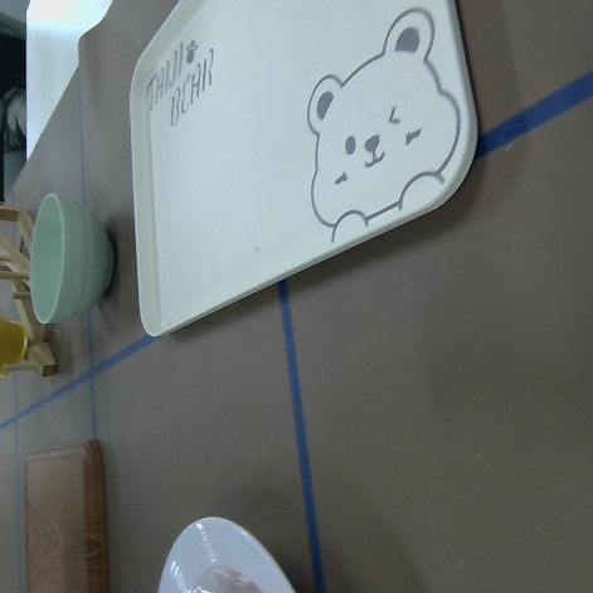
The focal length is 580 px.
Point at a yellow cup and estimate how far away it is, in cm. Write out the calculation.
Position in the image: (3, 339)
Opposite edges: (3, 320), (3, 374)
Size in pixels = 374 - 320 = 54 px
True size ≈ 7.1 cm
Distance = focal length · true size / size in pixels = 580 · 7.1 / 54 = 76.3 cm
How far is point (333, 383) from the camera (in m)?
0.33
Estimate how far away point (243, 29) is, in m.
0.42
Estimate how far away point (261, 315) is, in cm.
39.1
